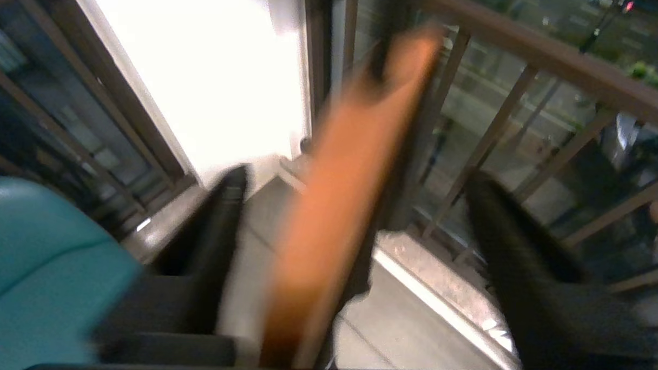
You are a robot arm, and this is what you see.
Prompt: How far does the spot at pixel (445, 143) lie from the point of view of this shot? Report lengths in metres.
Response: That's 0.865 metres.

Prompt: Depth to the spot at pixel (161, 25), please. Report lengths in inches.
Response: About 30.1 inches from the camera.

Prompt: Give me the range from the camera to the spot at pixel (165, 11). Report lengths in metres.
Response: Approximately 0.746 metres.

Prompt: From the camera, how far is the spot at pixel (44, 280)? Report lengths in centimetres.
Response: Somewhere near 86.1 centimetres.

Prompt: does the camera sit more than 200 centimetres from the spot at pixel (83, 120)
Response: no

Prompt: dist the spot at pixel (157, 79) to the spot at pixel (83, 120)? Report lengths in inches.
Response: It's about 10.5 inches.

